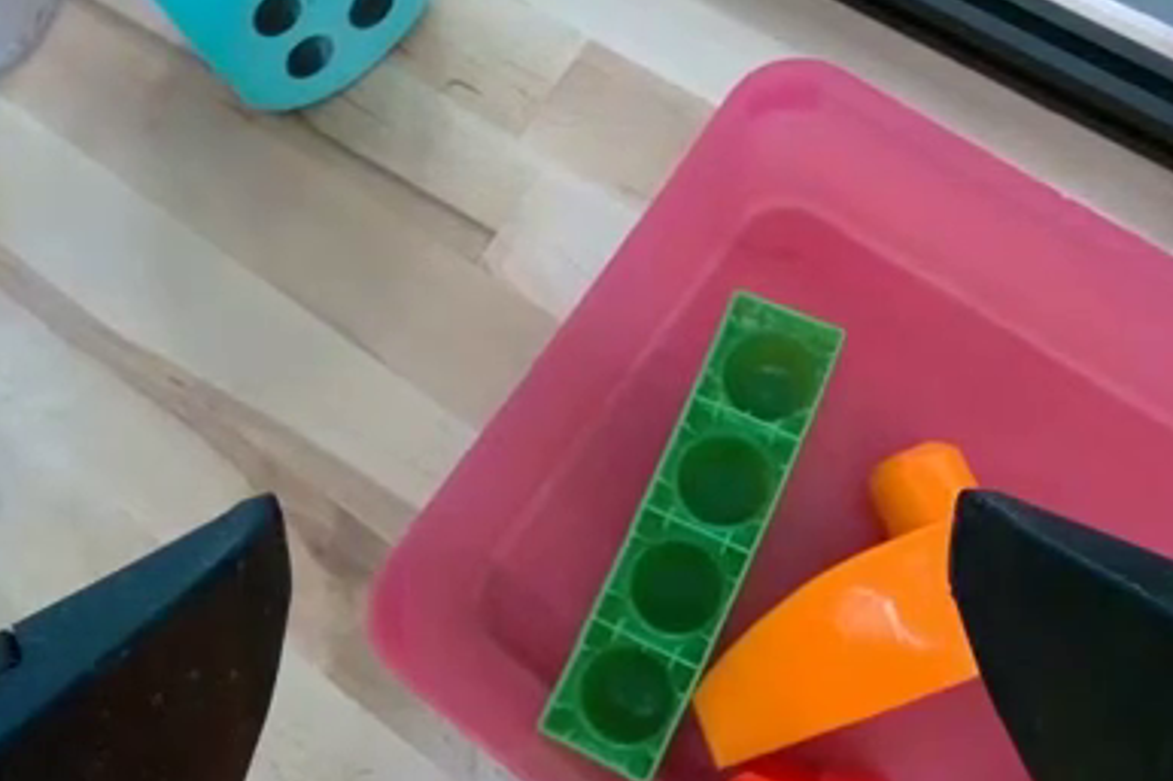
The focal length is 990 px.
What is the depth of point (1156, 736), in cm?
7.6
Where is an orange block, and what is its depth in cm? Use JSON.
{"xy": [855, 648], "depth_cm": 24.5}
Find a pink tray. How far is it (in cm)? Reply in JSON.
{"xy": [1141, 402], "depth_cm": 28.2}
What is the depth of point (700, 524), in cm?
25.7
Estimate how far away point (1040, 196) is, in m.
0.26
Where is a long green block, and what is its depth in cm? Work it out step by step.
Position in the image: (639, 657)
Endpoints: (593, 759), (795, 313)
Span in pixels = √((795 − 593)² + (759 − 313)²) = 490 px
Physical span ≈ 12.6 cm
Distance = focal length × physical span / span in pixels = 990 × 12.6 / 490 = 25.5 cm
